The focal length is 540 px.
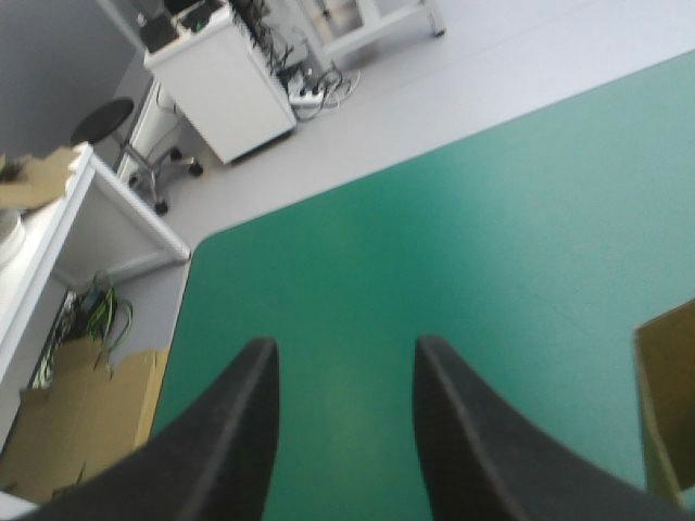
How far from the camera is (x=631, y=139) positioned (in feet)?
1.773

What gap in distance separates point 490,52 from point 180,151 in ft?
4.979

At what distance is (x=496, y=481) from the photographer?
0.215 feet

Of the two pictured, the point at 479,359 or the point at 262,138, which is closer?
the point at 479,359

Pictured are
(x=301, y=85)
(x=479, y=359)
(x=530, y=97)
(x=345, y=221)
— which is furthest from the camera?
(x=301, y=85)

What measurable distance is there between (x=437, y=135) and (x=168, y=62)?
1044mm

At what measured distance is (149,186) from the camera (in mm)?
2534

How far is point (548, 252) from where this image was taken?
49.3 cm

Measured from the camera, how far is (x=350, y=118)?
2222mm

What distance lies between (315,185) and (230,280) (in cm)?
137.9

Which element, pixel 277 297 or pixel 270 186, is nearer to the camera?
pixel 277 297

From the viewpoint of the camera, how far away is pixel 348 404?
478mm

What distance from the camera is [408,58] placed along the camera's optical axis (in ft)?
7.691

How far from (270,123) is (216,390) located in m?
2.283

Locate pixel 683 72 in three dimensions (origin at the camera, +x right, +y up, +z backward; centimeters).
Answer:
(35.8, 17.1, -57.1)

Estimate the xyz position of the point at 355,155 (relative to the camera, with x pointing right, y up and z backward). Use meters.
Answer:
(0.047, 0.297, -2.034)

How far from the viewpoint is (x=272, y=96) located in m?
2.216
